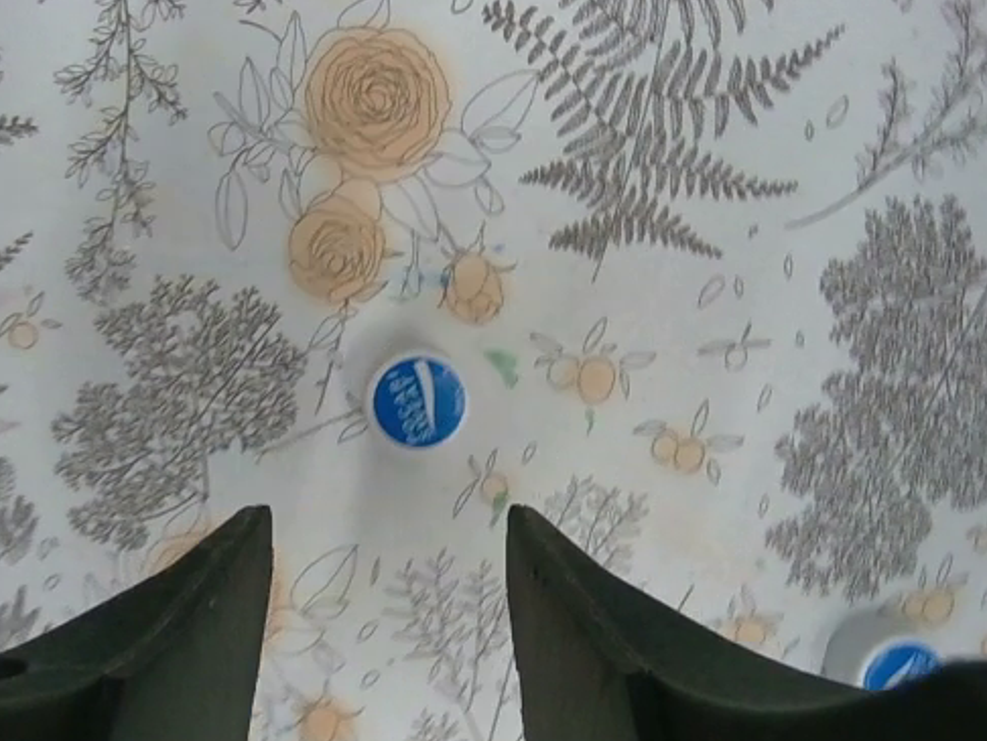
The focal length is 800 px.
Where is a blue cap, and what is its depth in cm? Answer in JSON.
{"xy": [419, 392], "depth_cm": 21.3}
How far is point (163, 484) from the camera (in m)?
0.229
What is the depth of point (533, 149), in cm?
21.9
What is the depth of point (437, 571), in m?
0.237
